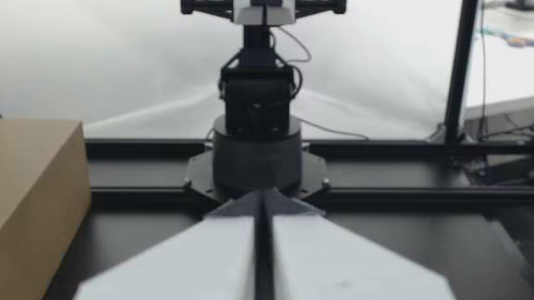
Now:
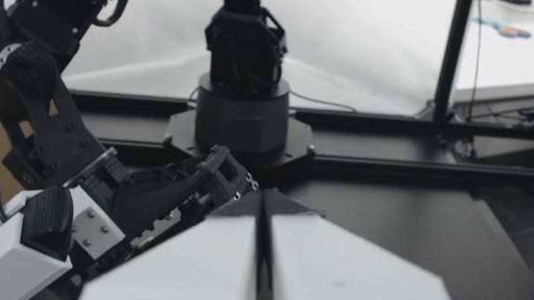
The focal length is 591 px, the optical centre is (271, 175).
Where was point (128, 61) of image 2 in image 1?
[146, 104]
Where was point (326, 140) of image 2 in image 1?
[341, 172]
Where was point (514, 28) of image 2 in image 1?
[522, 37]
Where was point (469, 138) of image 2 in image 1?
[483, 157]
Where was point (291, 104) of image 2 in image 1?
[304, 137]
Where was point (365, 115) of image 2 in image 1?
[378, 143]
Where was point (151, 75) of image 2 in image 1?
[168, 116]
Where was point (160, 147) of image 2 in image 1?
[180, 191]
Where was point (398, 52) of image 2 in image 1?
[406, 77]
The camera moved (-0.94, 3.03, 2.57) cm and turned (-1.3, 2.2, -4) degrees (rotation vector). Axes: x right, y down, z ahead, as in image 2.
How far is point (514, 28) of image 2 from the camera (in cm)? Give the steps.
Same point in image 1: (522, 37)
Lens distortion: small
Without the rotation = (522, 37) rotated by (1.3, -2.2, 4) degrees = (506, 42)
Shift in y = 42 - 28 = 14 px
Pixels from centre = 42 - 175 = -133 px
Depth = (focal length × move down - pixels from centre × move ahead) / shift = (591 × 3.03 - (-133) × 2.57) / 14 = (1790.73 - (-341.81)) / 14 = 2132.54 / 14 = 152.3 cm
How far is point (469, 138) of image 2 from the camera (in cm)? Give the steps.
Same point in image 1: (483, 157)
Lens distortion: small
Without the rotation = (483, 157) rotated by (1.3, -2.2, 4) degrees = (459, 158)
Shift in y = 158 - 138 = 20 px
Pixels from centre = 158 - 175 = -17 px
Depth = (focal length × move down - pixels from centre × move ahead) / shift = (591 × 3.03 - (-17) × 2.57) / 20 = (1790.73 - (-43.69)) / 20 = 1834.42 / 20 = 91.7 cm
